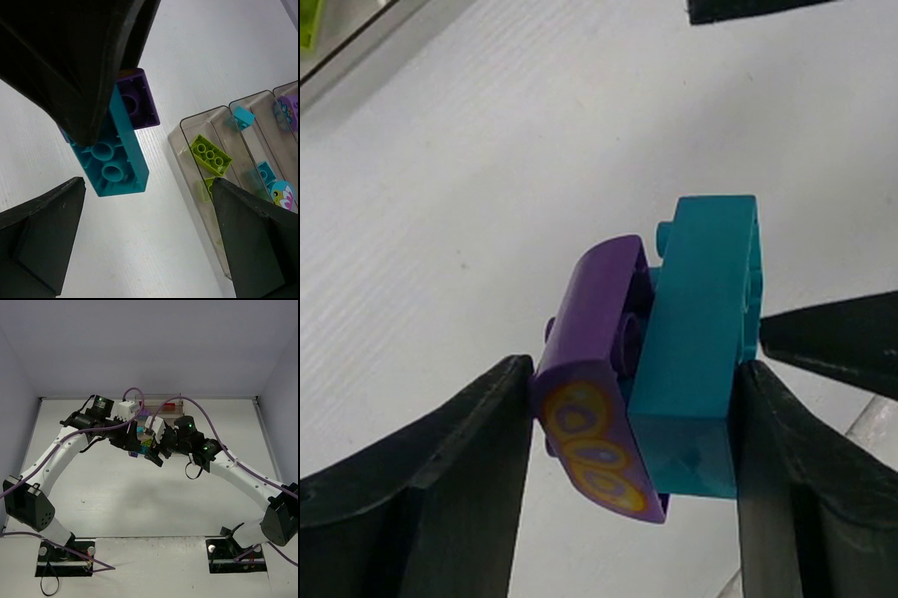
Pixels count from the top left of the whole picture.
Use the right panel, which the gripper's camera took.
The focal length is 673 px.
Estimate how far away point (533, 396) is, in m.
0.12
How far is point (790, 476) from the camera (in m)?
0.08
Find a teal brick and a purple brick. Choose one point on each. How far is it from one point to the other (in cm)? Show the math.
Teal brick: at (701, 342), depth ~ 13.2 cm
Purple brick: at (597, 391), depth ~ 12.0 cm
Gap in the image plane ~ 2.1 cm
Depth gap = 13.2 - 12.0 = 1.2 cm
Distance = sqrt(gap in the image plane**2 + depth gap**2) = sqrt(2.1**2 + 1.2**2) = 2.4 cm
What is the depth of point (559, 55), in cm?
33.9
